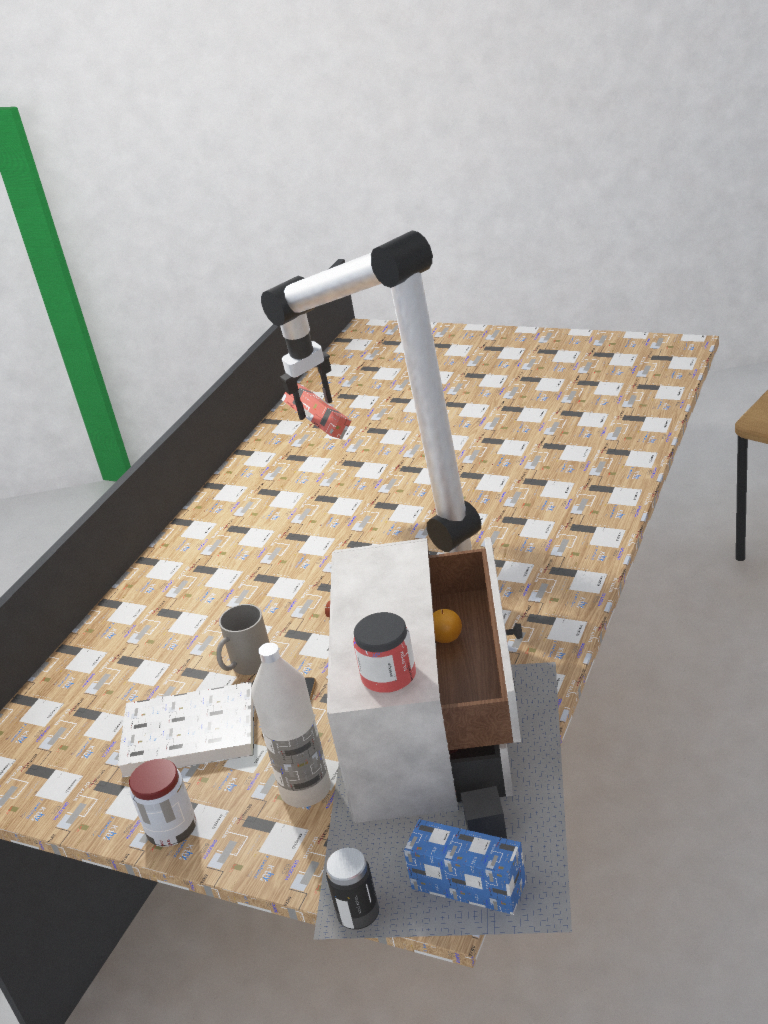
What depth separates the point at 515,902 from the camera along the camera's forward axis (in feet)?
5.853

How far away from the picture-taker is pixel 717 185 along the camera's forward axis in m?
4.132

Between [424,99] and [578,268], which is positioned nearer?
[424,99]

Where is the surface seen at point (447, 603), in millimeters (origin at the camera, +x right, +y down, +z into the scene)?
(115, 166, 2197)

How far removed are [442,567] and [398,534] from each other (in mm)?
448

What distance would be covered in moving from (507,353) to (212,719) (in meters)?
1.471

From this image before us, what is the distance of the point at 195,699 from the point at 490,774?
1.981 feet

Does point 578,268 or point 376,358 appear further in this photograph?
point 578,268

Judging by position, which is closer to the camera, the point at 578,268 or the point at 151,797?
the point at 151,797

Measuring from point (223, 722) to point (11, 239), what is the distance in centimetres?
242.3

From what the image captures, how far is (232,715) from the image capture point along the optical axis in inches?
85.93

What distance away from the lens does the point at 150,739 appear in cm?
216.3

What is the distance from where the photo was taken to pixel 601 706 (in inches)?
125.25

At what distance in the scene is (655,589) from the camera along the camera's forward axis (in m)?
3.540

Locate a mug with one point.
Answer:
[242,638]

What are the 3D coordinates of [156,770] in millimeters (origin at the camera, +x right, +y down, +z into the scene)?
(-369, 419, 1960)

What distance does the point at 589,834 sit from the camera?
2.843m

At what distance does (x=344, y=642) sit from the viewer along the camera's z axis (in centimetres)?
196.9
